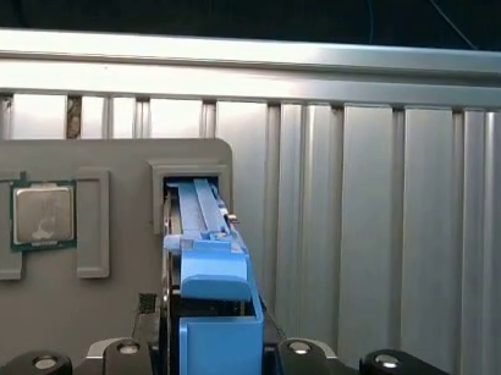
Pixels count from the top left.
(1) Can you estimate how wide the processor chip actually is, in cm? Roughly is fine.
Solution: 3 centimeters
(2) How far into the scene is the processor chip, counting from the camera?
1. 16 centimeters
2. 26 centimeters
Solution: 2
